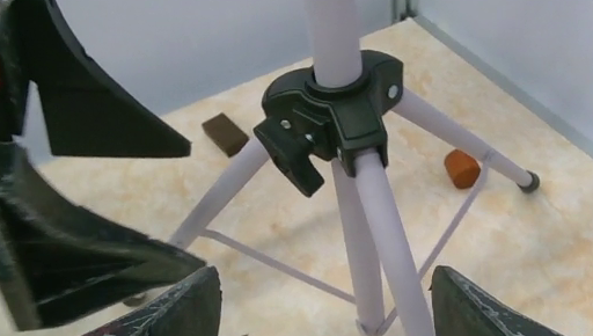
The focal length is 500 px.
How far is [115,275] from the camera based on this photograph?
0.23 m

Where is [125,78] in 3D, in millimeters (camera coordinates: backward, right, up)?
(-658, -212, 111)

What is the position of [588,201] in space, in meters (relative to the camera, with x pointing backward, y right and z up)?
(-0.445, 0.274, -0.030)

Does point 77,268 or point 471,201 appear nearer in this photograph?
point 77,268

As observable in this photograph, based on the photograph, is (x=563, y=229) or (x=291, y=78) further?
(x=563, y=229)

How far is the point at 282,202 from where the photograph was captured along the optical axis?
51.0cm

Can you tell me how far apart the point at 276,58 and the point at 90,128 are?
464 mm

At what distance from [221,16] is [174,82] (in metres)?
0.11

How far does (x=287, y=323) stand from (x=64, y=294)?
0.22 m

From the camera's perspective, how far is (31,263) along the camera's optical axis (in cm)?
21.2

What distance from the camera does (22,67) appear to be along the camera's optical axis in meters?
0.24

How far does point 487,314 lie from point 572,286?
35.2 centimetres

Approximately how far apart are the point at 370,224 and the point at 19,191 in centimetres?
12.3

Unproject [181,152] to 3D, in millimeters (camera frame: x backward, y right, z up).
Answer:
(-319, -71, 9)

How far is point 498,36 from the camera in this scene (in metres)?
0.59

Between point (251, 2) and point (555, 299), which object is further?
point (251, 2)

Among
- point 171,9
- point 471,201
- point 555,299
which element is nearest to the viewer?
point 555,299

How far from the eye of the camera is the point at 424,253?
43.8cm

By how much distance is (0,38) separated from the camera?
0.21 meters

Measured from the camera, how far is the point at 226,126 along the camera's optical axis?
0.59 m

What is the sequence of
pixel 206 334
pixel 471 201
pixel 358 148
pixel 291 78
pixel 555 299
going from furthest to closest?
pixel 471 201 → pixel 555 299 → pixel 291 78 → pixel 358 148 → pixel 206 334

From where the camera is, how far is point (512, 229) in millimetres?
437
